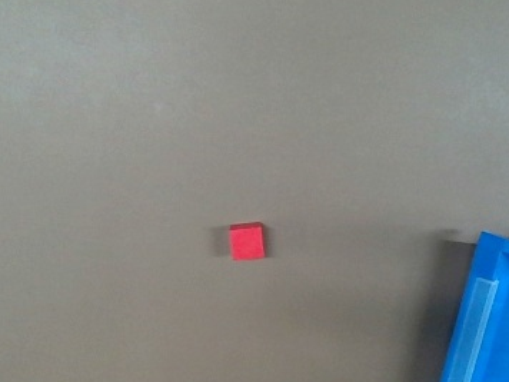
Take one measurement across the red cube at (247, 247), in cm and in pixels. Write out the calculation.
True size ~ 4.0 cm
Endpoints: (246, 224), (248, 260)
Size in pixels = sqrt((248 - 246)**2 + (260 - 224)**2) = 36 px
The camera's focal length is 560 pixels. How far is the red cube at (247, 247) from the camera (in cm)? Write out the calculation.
Depth = focal length * true size / size in pixels = 560 * 4.0 / 36 = 62.2 cm
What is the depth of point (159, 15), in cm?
60.1
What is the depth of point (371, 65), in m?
0.603
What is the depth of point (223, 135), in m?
0.625
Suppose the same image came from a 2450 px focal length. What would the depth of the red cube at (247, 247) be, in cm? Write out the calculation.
Depth = focal length * true size / size in pixels = 2450 * 4.0 / 36 = 272.2 cm
